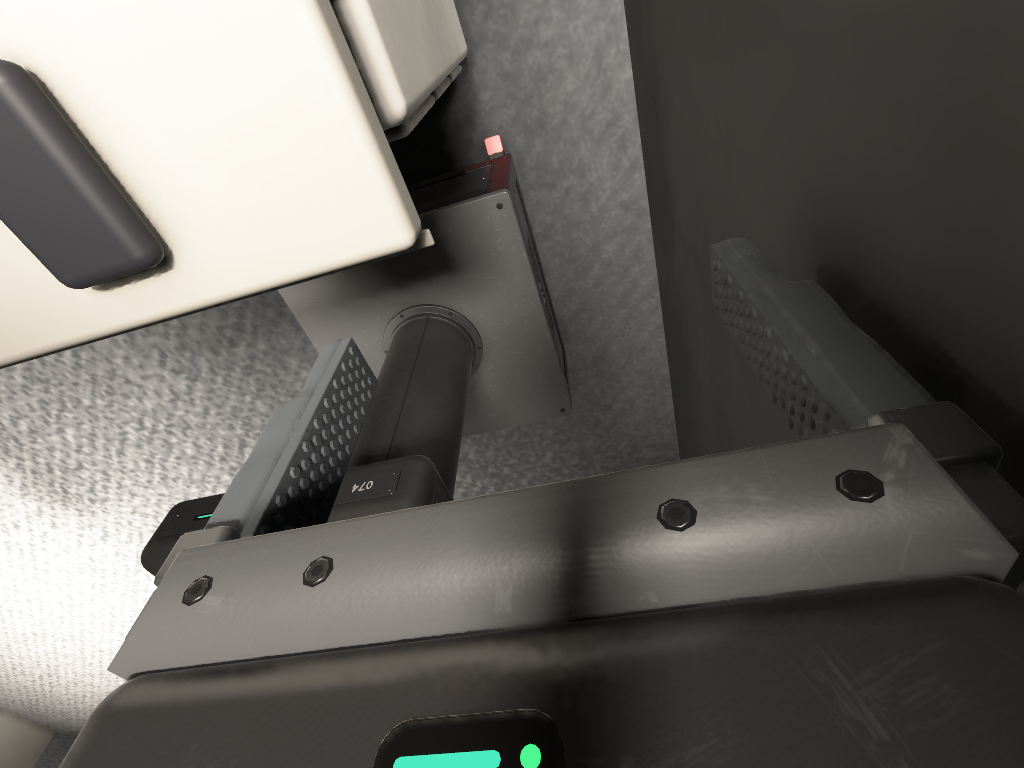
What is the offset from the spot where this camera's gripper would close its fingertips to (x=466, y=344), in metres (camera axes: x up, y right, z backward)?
(0.054, -0.090, -0.765)

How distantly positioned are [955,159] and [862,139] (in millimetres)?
27

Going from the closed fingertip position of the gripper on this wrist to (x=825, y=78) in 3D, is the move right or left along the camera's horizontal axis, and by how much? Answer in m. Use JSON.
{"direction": "right", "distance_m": 0.065}

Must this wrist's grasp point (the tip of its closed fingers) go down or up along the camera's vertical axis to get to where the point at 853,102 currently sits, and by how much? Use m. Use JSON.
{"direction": "up", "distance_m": 0.038}

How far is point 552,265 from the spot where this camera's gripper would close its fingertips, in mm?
1064

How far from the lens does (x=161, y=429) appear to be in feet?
5.083

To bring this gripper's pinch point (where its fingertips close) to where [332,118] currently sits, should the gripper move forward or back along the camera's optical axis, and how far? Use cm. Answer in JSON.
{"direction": "forward", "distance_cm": 17.2}

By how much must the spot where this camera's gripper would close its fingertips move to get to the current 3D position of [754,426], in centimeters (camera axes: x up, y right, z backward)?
(-3.9, 10.7, -7.2)

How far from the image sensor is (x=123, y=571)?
6.828 ft

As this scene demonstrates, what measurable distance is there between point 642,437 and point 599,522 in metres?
1.528

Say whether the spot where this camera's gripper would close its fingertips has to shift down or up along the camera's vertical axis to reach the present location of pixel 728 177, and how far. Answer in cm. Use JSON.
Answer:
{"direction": "up", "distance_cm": 5.8}

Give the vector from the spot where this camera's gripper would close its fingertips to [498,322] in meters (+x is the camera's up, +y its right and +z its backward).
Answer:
(0.097, -0.030, -0.780)

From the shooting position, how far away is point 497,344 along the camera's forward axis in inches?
37.96

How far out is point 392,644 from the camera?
0.061m

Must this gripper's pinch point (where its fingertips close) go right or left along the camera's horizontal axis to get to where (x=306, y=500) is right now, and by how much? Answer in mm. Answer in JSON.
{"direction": "left", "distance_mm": 54}

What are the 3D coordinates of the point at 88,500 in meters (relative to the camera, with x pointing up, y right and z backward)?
(-0.424, -1.542, -1.782)

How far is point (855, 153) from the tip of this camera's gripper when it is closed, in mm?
89

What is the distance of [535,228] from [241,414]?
3.486 ft

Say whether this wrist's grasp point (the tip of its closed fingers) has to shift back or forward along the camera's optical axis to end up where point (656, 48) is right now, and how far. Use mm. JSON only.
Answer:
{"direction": "forward", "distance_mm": 99}

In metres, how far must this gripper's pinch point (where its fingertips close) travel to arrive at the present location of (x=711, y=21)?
0.123
